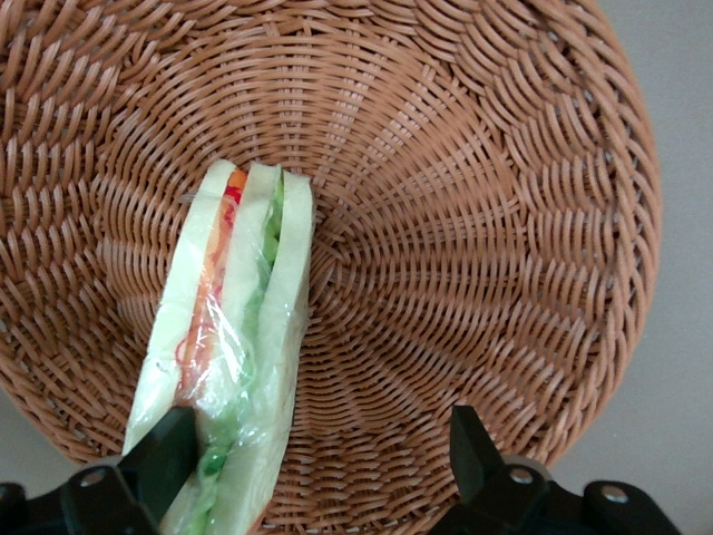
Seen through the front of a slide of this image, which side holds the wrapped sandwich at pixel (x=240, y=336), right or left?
left
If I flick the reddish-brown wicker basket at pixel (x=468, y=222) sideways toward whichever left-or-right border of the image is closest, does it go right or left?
right
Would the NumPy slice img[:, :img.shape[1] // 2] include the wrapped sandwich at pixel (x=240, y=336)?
yes
